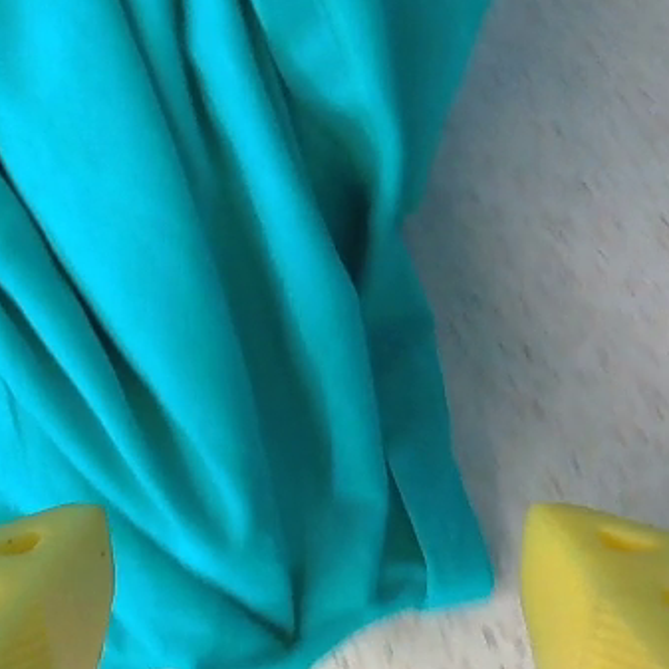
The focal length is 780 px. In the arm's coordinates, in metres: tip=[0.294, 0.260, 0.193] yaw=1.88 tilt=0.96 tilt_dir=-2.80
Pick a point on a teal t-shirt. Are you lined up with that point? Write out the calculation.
Teal t-shirt: at (102, 167)
Going straight down, the gripper lands at: (333, 621)
Offset right in the image ≈ -0.041 m
Offset up in the image ≈ 0.070 m
Image right, in the arm's axes = (cos(yaw), sin(yaw)) = (cos(1.88), sin(1.88)) = (-0.304, 0.953)
Image up, in the arm's axes = (-sin(yaw), cos(yaw)) = (-0.953, -0.304)
Move = offset right × image right + offset up × image up = -0.041 × (-0.304, 0.953) + 0.070 × (-0.953, -0.304) = (-0.054, -0.060) m
Goal = tip + move = (0.294, 0.260) + (-0.054, -0.060) = (0.240, 0.200) m
Length of the move = √((-0.054)² + (-0.060)²) = 0.081 m
Lined up (within 0.02 m)? 0.081 ≥ 0.02, so no
